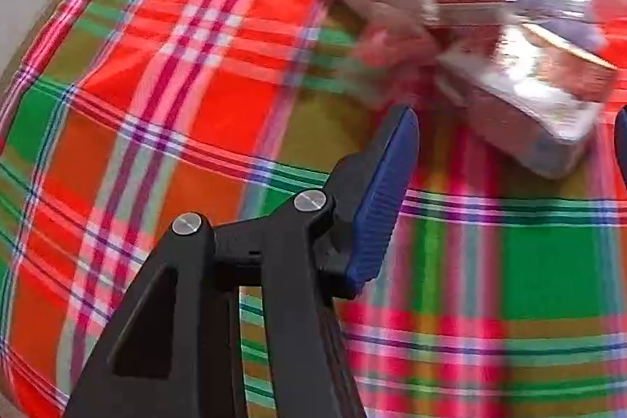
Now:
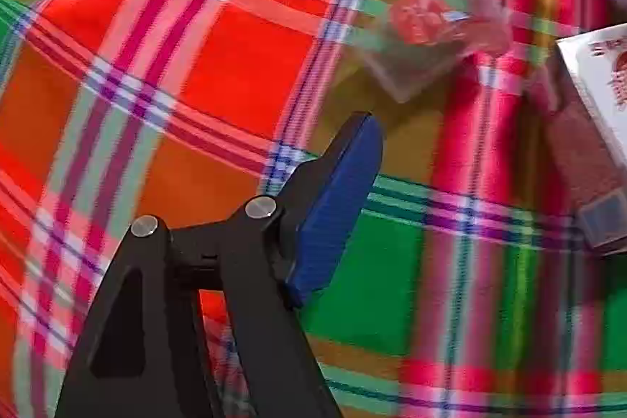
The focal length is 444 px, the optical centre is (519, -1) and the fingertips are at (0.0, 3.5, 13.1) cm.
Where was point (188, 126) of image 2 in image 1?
[195, 153]
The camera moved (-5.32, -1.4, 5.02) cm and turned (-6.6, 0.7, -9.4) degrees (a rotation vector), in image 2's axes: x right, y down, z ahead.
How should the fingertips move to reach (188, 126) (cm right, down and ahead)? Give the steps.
Match in image 1: (195, 153)
Lens distortion: significant, but it mostly cancels in the depth
Corrected for the turn = (195, 153) rotated by (6.6, -0.7, 9.4) degrees = (179, 45)
Parallax in y = 45 - 126 = -81 px
Pixels from centre = 45 - (-1) = 46 px
Depth = (focal length * move down - pixels from centre * move ahead) / parallax = (444 * (-1.4) - 46 * 5.02) / (-81) = (-621.6 - 230.92) / (-81) = -852.52 / (-81) = 10.5 cm
Right of the camera: about -10.3 cm
Down from the camera: about 4.0 cm
Offset = (right, down, depth) - fingertips = (-10.3, 4.0, 10.5) - (0.0, 3.5, 13.1) = (-10.3, 0.5, -2.6) cm
If I closed now, would that point be between the fingertips? no
